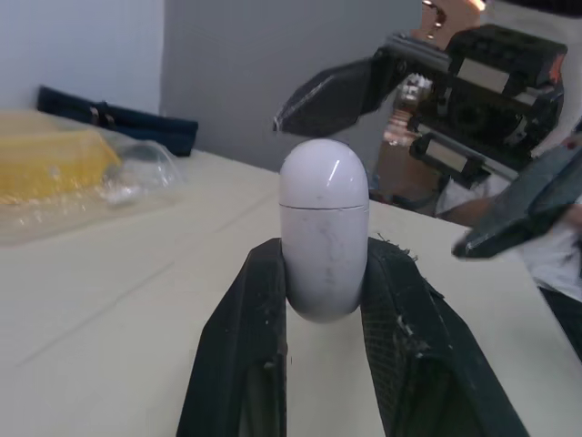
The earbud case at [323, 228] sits 7.6 centimeters from the camera.
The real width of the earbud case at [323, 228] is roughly 1.9 centimeters.
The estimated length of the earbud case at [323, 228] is 4.2 centimeters.
